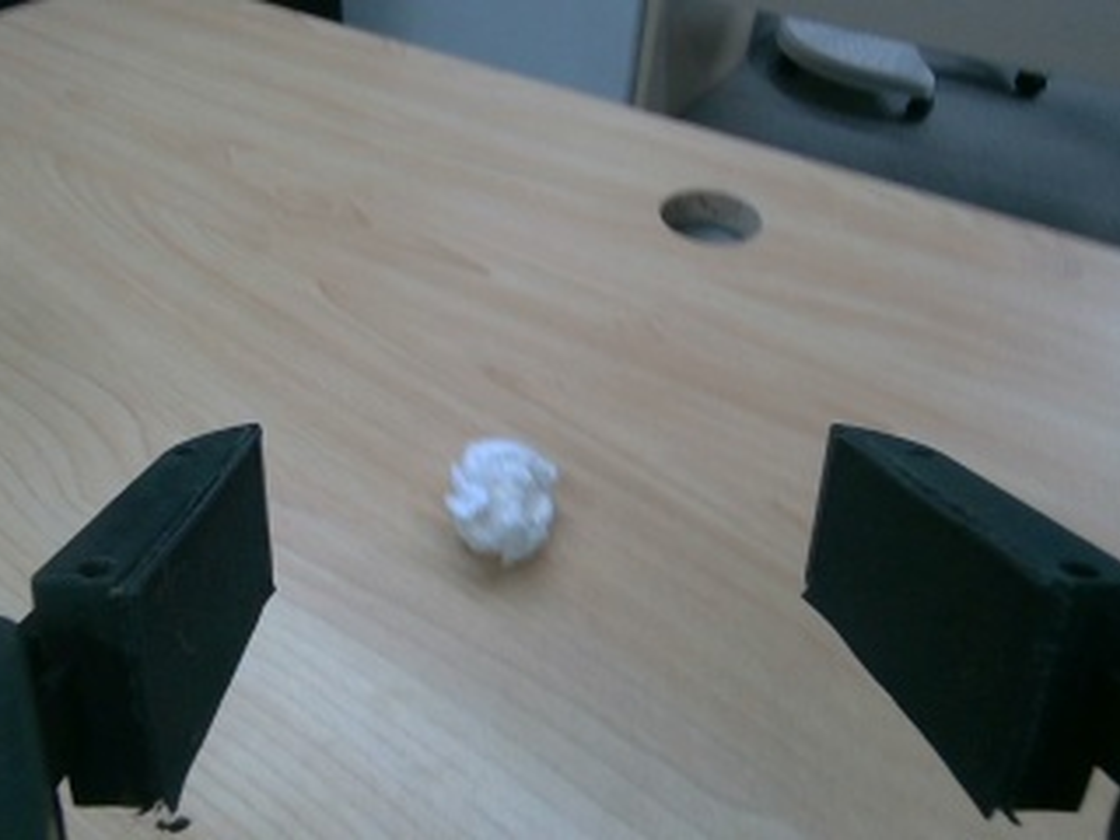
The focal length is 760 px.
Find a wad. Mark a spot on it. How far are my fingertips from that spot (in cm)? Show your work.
Where the fingertips would meet: pixel (534, 463), depth ≈ 11.2 cm
Wad: pixel (502, 498), depth ≈ 22.5 cm
Ahead = object depth − fingertip depth = 22.5 − 11.2 = 11.3 cm
Right of the fingertips ≈ -0.1 cm
Down from the fingertips ≈ 1.7 cm
Straight-line distance = √(ahead² + right² + down²) = √(11.3² + (-0.1)² + 1.7²) = 11.4 cm
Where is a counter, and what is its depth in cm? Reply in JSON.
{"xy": [257, 229], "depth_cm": 36.9}
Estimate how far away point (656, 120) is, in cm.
44.4
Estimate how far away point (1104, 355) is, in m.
0.30
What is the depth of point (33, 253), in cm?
35.6
